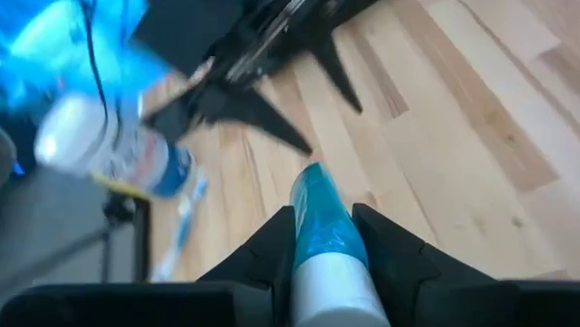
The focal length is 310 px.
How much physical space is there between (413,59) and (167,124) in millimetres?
358

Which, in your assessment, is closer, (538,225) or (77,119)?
(538,225)

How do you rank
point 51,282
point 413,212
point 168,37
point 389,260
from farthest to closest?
point 51,282 > point 413,212 > point 168,37 > point 389,260

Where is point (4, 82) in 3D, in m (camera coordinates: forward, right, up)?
(3.458, -3.129, 0.887)

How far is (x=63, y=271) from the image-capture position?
7.182 feet

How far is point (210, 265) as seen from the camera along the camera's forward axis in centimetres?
48.1

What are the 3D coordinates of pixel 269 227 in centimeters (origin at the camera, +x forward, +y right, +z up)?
(8.5, -0.6, -1.7)

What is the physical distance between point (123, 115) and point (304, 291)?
48.5 centimetres

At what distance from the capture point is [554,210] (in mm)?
292

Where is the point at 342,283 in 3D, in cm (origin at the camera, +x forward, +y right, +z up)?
(6.5, 1.1, -2.5)

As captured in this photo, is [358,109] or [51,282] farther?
[51,282]

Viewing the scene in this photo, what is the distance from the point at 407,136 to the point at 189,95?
0.285 metres

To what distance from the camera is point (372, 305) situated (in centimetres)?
6.2

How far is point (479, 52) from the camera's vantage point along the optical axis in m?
0.389

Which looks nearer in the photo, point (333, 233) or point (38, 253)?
point (333, 233)

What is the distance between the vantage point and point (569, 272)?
271 mm

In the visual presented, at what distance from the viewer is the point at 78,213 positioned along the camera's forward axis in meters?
2.381

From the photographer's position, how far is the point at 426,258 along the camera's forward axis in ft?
0.219

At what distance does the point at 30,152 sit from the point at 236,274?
388.2cm

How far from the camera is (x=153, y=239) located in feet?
1.856

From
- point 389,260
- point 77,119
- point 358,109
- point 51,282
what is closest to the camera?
point 389,260

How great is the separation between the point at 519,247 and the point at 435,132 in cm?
15.3

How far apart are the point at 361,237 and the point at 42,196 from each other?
3501 millimetres
